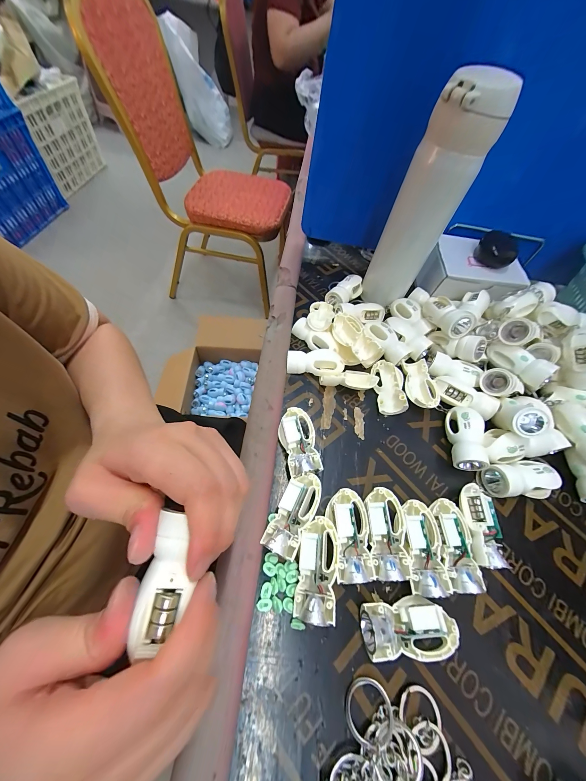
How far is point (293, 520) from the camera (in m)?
0.205
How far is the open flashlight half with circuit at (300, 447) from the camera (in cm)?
24.9
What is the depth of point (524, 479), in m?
0.235
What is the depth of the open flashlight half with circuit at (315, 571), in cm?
19.7
